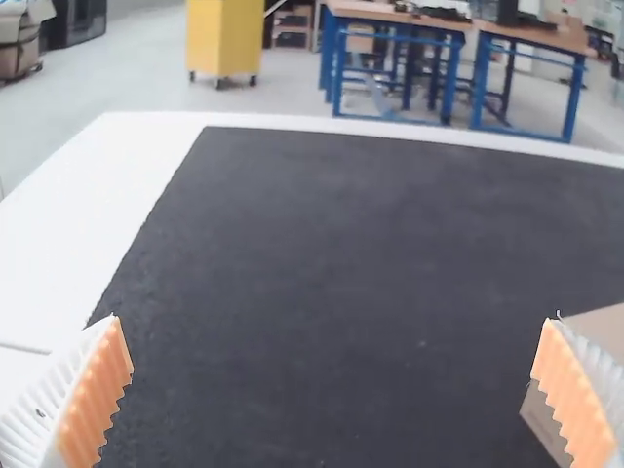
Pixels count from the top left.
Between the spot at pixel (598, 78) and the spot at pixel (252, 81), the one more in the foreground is the spot at pixel (252, 81).
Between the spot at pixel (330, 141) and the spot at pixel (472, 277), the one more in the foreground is the spot at pixel (472, 277).
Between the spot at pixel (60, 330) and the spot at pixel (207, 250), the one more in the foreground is the spot at pixel (60, 330).
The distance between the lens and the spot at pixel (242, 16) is 168.4 inches.
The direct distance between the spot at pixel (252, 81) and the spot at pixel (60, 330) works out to 176.9 inches.
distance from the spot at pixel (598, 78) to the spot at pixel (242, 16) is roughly 186.1 inches
